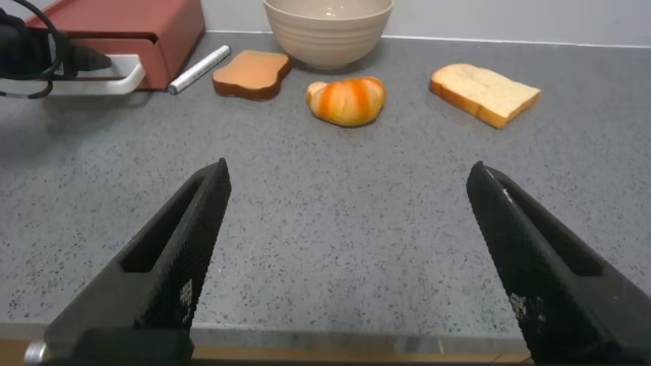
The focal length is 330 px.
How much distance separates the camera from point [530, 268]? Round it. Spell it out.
eight centimetres
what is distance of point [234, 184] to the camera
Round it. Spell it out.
thirty-five centimetres
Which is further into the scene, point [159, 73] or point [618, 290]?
point [159, 73]
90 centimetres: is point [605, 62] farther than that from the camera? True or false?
false
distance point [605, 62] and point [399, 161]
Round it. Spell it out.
fifty centimetres
